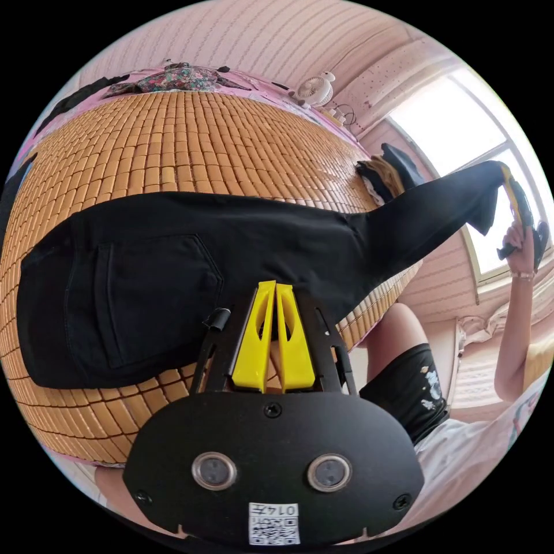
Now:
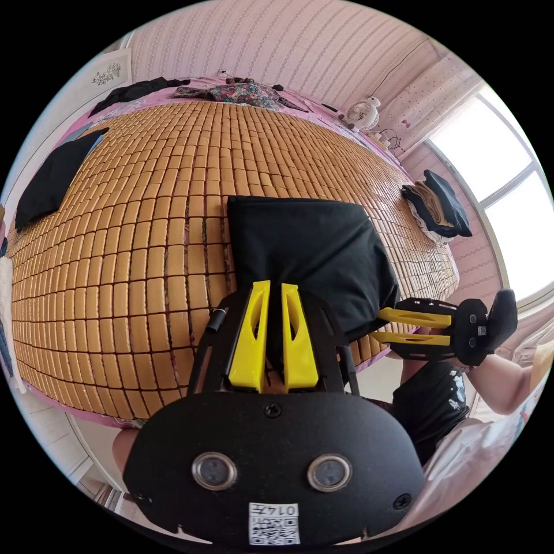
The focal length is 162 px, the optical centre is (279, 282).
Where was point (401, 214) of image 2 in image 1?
[355, 193]
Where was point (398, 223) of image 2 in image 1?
[350, 203]
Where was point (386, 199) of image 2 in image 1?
[336, 178]
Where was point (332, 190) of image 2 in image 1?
[260, 172]
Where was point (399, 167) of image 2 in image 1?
[354, 143]
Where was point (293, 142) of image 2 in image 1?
[220, 122]
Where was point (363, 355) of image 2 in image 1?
hidden
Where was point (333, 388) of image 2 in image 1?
on the gripper
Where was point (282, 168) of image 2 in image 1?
[193, 155]
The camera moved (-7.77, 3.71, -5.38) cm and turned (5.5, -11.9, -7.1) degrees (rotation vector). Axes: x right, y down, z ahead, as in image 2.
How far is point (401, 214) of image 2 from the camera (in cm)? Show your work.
Same point in image 1: (355, 193)
Lens distortion: too large to triangulate
Estimated depth ≈ 45.7 cm
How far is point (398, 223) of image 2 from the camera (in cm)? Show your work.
Same point in image 1: (350, 203)
Lens distortion: too large to triangulate
Estimated depth ≈ 41.1 cm
